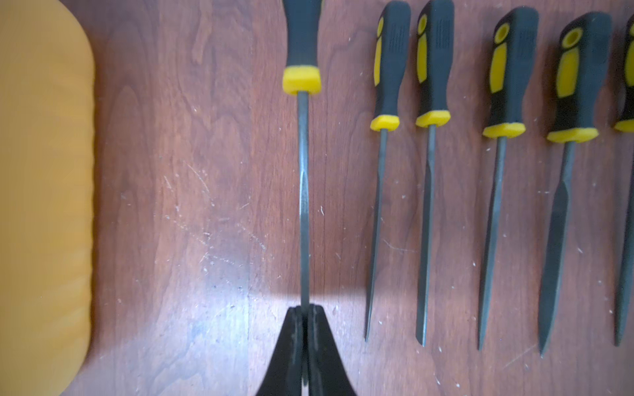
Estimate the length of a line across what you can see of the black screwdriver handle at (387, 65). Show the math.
True span: about 1.7 cm
Edge pixels: (374, 64), (405, 67)
Apparent span = sqrt((405 - 374)^2 + (67 - 64)^2) = 31 px
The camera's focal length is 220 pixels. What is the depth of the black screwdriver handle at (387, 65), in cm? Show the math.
Distance from the camera = focal length * true span / apparent span = 220 * 1.7 / 31 = 12.1 cm
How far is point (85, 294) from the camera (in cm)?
12.4
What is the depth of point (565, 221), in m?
0.124
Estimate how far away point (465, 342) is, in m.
0.133
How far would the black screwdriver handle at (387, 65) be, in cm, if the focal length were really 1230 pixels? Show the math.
Distance from the camera = focal length * true span / apparent span = 1230 * 1.7 / 31 = 67.5 cm
